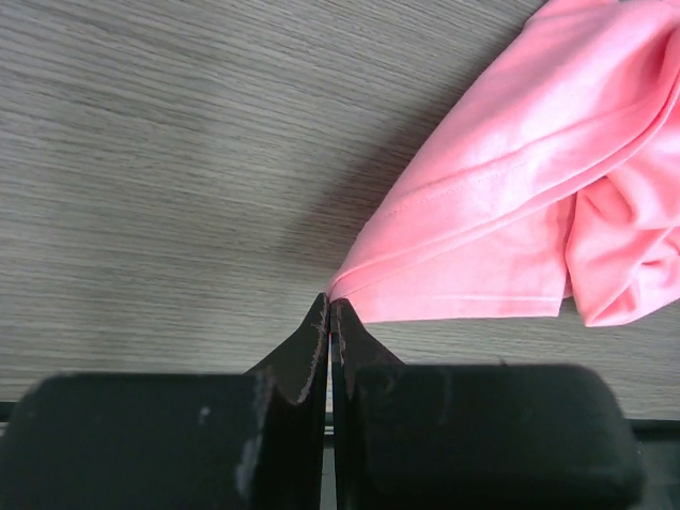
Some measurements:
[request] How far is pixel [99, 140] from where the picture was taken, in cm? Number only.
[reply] 17.0
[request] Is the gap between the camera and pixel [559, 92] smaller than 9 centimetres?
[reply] No.
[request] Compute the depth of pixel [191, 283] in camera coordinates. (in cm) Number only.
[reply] 19.2
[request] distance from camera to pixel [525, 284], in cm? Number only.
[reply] 24.3
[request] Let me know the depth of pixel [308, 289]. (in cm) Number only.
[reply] 21.0
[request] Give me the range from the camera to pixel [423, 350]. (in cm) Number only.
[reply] 23.9
